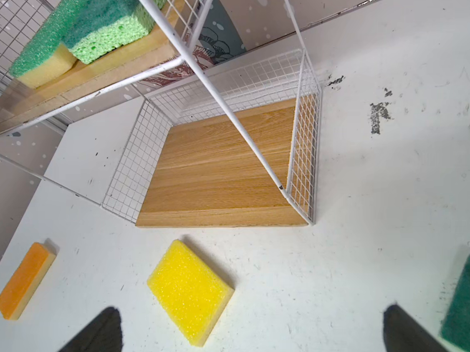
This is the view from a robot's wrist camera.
**Question:** If the arm was aimed at the yellow sponge seen at 190,290 but stopped at the orange sponge seen at 17,292, on which side of its target did it miss, left or right?
**Answer:** left

**Question:** To swap the orange sponge seen at 17,292 and the yellow sponge seen at 190,290, which way should someone at the camera slide the yellow sponge seen at 190,290, right or left?
**Answer:** left

